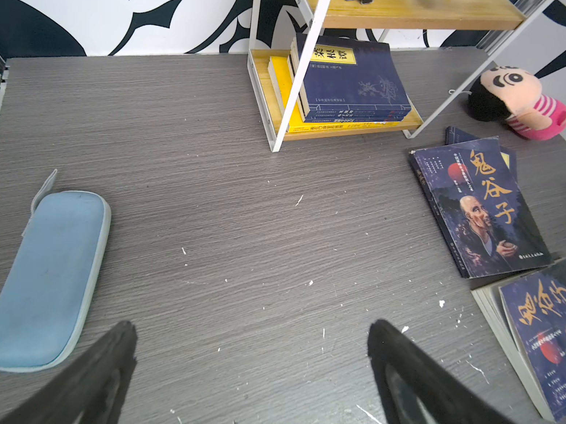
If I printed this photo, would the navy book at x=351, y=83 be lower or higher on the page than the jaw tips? Higher
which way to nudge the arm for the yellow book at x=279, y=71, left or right right
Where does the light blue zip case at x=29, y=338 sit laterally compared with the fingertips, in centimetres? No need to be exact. left: 21
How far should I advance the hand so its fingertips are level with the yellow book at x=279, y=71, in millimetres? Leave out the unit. 406
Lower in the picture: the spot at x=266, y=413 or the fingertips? The spot at x=266, y=413
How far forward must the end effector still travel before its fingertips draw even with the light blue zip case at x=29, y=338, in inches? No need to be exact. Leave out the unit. 4
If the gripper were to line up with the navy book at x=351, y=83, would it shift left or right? right
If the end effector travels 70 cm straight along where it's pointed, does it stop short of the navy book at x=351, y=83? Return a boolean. False
